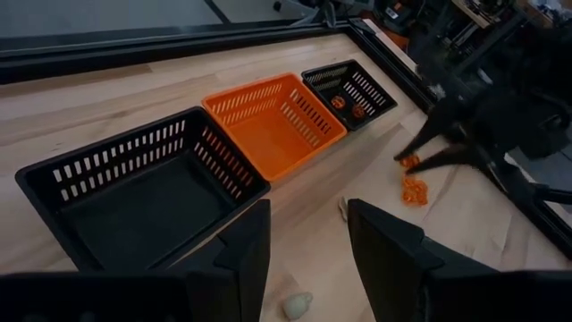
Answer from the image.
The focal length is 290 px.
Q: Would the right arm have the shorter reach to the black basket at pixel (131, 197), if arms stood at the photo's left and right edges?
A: no
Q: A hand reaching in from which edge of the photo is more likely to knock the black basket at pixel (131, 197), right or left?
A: left
